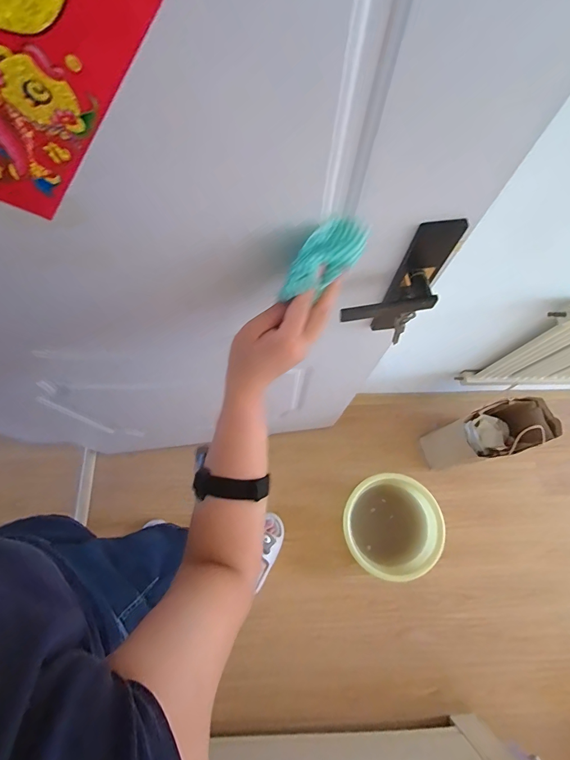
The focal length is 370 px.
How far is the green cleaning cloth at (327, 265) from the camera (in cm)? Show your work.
Endpoints: (358, 221), (278, 301)
Real size: about 11.2 cm
Size in pixels = sqrt((358 - 278)^2 + (301 - 221)^2) = 113 px
Depth = focal length * real size / size in pixels = 370 * 11.2 / 113 = 36.7 cm
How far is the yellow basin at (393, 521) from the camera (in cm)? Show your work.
Endpoints: (393, 473), (393, 581)
Real size: about 37.1 cm
Size in pixels = 581 - 473 = 108 px
Depth = focal length * real size / size in pixels = 370 * 37.1 / 108 = 127.1 cm
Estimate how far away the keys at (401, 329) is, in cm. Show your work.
Endpoints: (415, 312), (392, 344)
Real size: about 5.8 cm
Size in pixels = sqrt((415 - 392)^2 + (344 - 312)^2) = 39 px
Depth = focal length * real size / size in pixels = 370 * 5.8 / 39 = 55.0 cm
